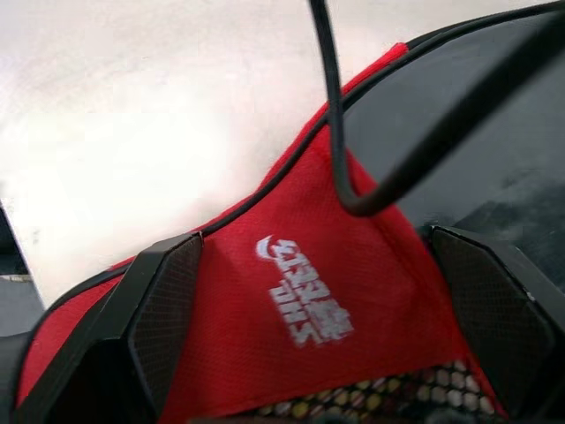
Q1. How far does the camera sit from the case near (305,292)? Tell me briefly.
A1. Looks like 9.3 cm.

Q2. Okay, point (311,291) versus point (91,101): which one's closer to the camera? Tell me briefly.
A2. Point (311,291) is nearer.

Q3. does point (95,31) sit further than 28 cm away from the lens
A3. No

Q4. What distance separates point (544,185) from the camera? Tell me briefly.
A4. About 10.9 cm from the camera.

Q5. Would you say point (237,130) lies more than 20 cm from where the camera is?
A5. No

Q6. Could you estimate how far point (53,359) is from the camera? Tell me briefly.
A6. It's 5.7 cm away.

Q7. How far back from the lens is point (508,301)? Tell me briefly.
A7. Estimated at 6.7 cm.

